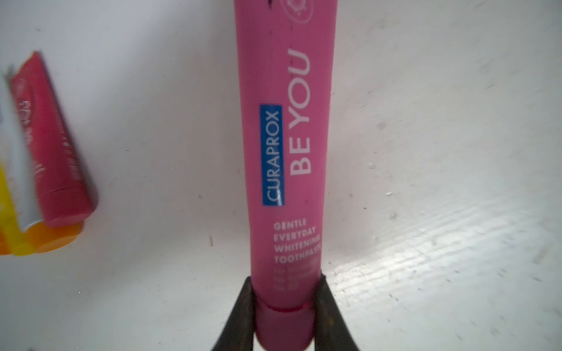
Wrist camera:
How far into the scene is the spot at (123, 158), counting from the camera in mm? Answer: 167 mm
What's the camera's distance to the spot at (389, 107) in mm? Answer: 107 mm
Compute the depth of the spot at (221, 174) in camera coordinates. Report lengths in mm. Answer: 142 mm
please estimate depth for the spot at (475, 37)
Report lengths in mm. Answer: 94 mm
How far do you reckon the spot at (498, 330) is from the spot at (299, 187) in mm? Answer: 132 mm
So how far away from us is the spot at (299, 187) in this picture in mm? Answer: 73 mm
